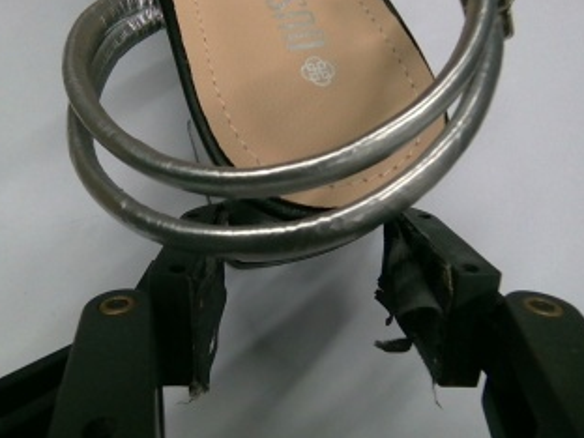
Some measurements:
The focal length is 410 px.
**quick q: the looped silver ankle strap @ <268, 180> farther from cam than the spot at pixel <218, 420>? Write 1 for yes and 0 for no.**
0

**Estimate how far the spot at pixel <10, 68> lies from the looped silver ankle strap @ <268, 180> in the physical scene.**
approximately 131 millimeters

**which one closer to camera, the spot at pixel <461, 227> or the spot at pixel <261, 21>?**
the spot at pixel <261, 21>

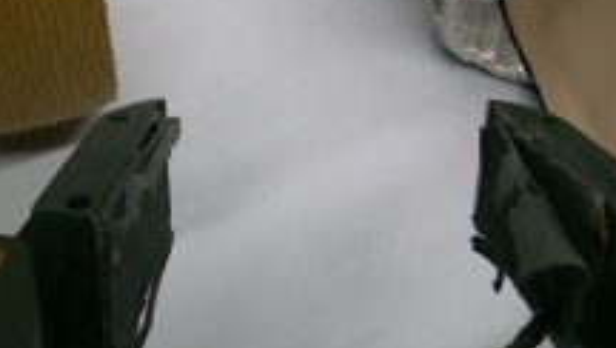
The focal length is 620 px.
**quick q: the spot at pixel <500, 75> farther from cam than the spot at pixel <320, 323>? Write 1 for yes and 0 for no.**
1

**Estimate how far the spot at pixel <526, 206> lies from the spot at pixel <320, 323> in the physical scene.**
approximately 72 millimeters

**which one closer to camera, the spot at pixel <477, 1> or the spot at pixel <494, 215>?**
the spot at pixel <494, 215>

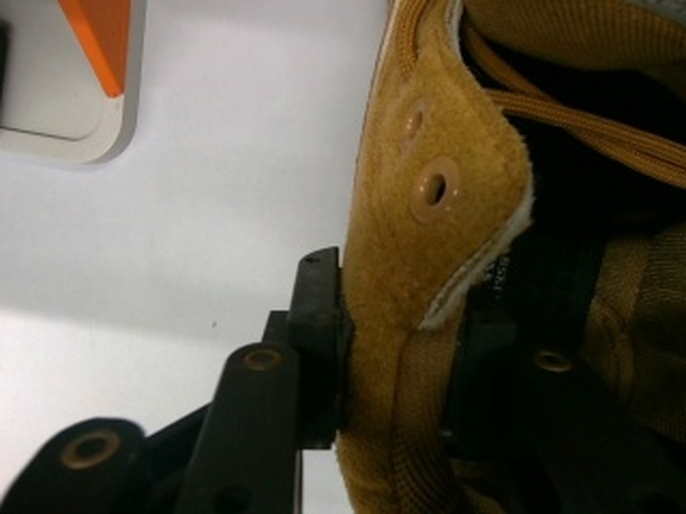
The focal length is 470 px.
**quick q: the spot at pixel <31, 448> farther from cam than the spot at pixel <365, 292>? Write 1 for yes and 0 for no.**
1

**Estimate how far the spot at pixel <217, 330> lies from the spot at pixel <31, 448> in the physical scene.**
approximately 118 millimeters

